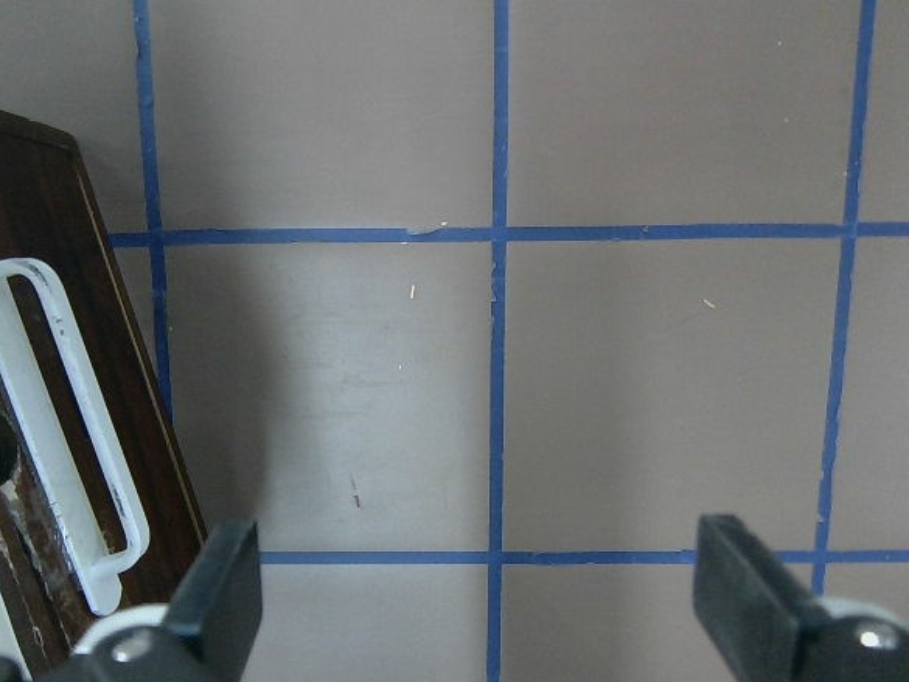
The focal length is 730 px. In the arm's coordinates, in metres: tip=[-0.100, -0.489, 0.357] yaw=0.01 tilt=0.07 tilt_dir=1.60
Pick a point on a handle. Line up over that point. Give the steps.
Handle: pixel (98, 566)
Spot straight below the gripper: (453, 343)
Error right in the picture ≈ -0.181 m
Error up in the picture ≈ -0.091 m
Picture right, in the arm's axes = (cos(yaw), sin(yaw)) = (cos(0.01), sin(0.01)) = (1.000, 0.010)
Picture up, in the arm's axes = (-sin(yaw), cos(yaw)) = (-0.010, 1.000)
Move = error right × picture right + error up × picture up = -0.181 × (1.000, 0.010) + (-0.091) × (-0.010, 1.000) = (-0.180, -0.093) m
Target = tip + move = (-0.100, -0.489) + (-0.180, -0.093) = (-0.280, -0.582) m
Distance to move = √((-0.180)² + (-0.093)²) = 0.203 m
Lined up to begin with (within 0.02 m)? 0.203 ≥ 0.02, so no
